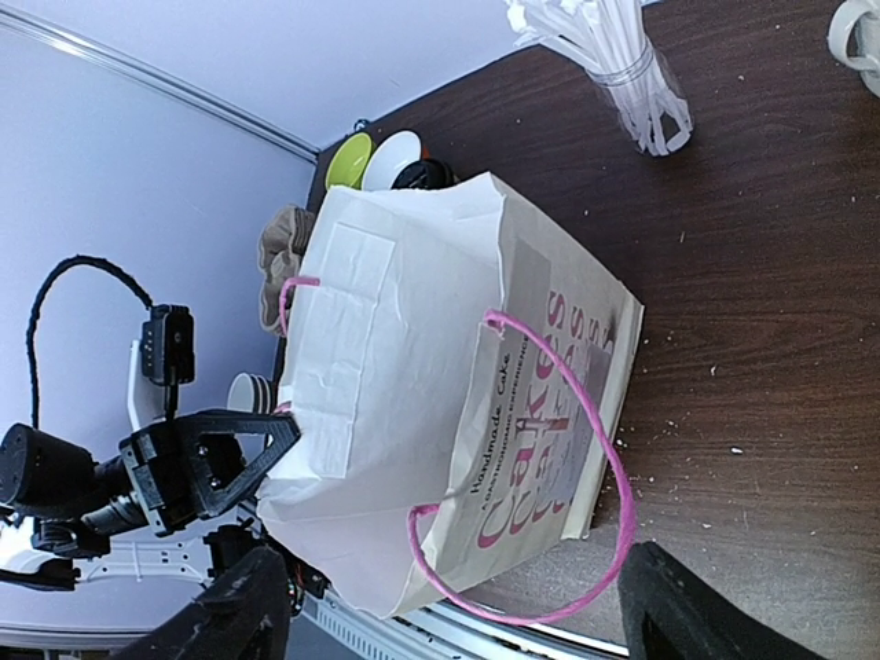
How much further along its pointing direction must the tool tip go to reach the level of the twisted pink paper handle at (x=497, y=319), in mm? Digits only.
123

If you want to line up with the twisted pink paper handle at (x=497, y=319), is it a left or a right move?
right

